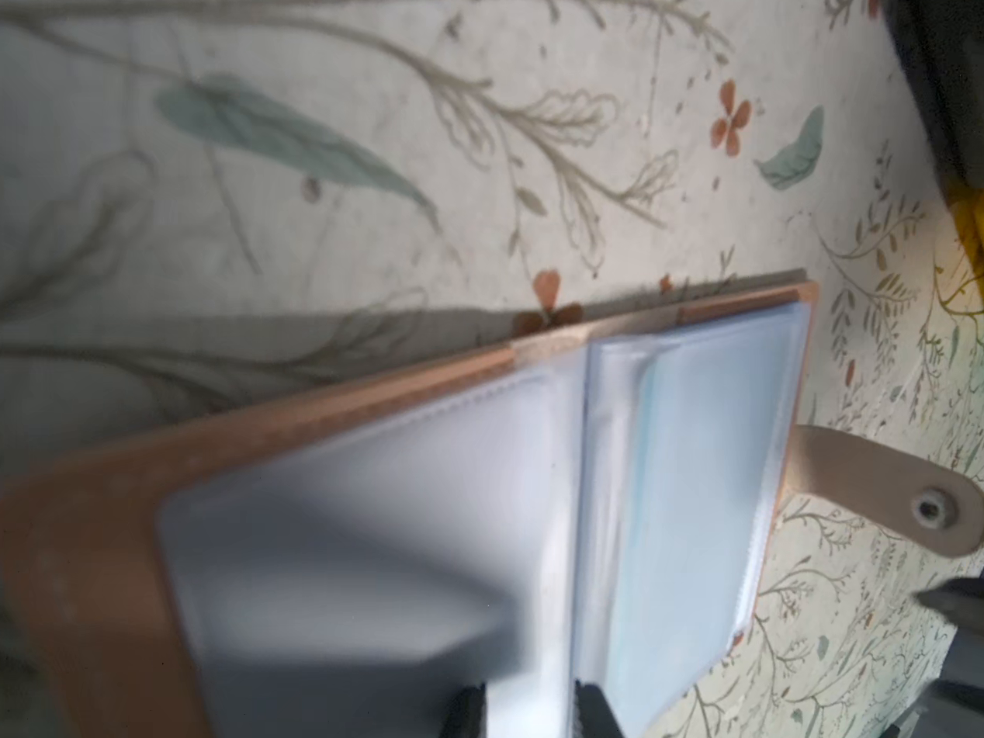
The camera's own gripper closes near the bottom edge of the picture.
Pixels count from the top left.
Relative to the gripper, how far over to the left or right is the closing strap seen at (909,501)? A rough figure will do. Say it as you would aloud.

right: one hundred one millimetres

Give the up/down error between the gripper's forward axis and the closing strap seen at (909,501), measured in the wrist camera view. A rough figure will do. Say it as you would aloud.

up: eight millimetres

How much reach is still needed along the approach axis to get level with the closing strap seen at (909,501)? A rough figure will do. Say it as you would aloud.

fifty-one millimetres

